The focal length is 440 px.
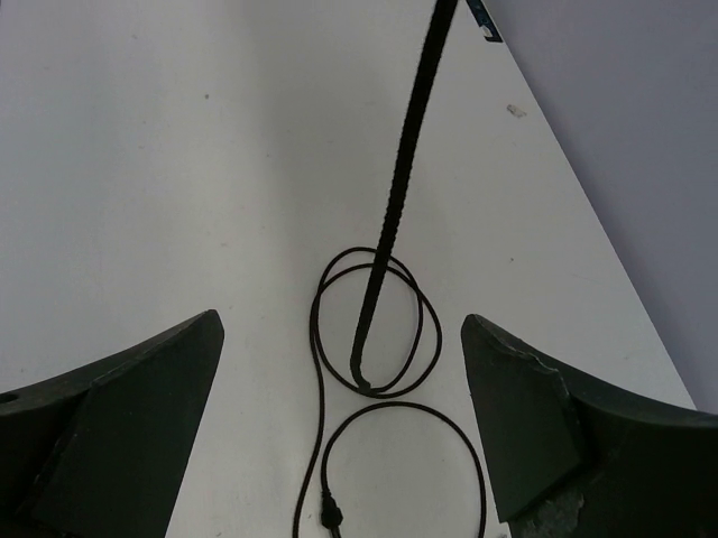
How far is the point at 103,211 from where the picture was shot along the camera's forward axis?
16.55 inches

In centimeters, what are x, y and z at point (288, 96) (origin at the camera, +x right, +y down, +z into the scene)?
(-8.8, -22.4, 54.7)

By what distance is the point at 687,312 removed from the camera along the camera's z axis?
0.51m

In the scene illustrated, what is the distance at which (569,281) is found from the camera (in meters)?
0.53

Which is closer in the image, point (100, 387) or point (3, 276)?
point (100, 387)

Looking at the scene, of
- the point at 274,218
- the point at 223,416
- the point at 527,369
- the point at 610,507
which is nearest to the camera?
the point at 610,507

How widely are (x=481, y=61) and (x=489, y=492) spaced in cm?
61.6

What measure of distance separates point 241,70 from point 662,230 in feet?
1.81

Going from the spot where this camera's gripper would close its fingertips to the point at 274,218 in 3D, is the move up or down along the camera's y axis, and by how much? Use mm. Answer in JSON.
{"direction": "up", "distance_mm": 78}

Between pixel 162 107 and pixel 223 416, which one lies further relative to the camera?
pixel 162 107

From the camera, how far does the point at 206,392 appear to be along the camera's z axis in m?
0.14

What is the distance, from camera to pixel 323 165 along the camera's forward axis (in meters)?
0.51

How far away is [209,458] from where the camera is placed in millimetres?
352

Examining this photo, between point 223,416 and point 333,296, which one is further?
point 333,296

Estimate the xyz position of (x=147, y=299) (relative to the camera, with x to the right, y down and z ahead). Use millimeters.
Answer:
(-191, 22, 394)

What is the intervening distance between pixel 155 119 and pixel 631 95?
1.862 feet

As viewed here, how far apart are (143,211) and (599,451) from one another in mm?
450

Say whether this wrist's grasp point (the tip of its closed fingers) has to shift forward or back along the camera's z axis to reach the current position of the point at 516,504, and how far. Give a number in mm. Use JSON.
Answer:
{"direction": "back", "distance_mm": 47}

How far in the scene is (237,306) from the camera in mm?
413

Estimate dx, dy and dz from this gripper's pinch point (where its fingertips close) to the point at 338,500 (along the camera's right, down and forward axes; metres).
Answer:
(-0.011, 0.170, 0.213)

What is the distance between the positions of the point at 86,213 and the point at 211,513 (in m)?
0.29

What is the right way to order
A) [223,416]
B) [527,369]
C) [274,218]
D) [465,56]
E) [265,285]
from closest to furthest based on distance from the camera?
[527,369] < [223,416] < [265,285] < [274,218] < [465,56]

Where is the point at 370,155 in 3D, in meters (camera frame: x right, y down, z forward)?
(0.014, -0.148, 0.539)

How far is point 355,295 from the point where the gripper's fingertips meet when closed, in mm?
301

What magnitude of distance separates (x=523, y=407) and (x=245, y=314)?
1.131ft

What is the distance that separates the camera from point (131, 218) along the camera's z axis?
0.42 meters

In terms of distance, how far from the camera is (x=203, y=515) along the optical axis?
0.33 m
